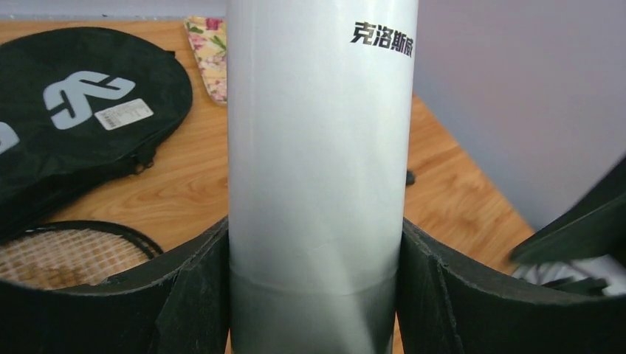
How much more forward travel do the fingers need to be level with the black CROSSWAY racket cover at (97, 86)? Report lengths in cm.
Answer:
28.4cm
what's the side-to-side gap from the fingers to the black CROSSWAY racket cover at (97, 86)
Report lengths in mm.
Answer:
299mm to the left
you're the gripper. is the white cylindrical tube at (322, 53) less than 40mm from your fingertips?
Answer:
no
